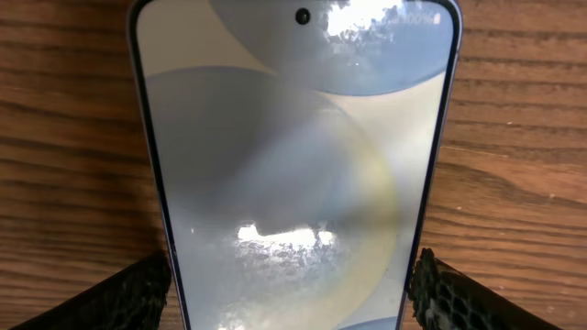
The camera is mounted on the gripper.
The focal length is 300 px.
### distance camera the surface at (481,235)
106 millimetres

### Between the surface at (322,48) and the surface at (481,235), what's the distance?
88 millimetres

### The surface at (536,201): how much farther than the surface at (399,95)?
25 millimetres

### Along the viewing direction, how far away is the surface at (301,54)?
72 millimetres

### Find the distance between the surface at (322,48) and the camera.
72 millimetres

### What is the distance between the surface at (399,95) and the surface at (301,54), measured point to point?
28 millimetres

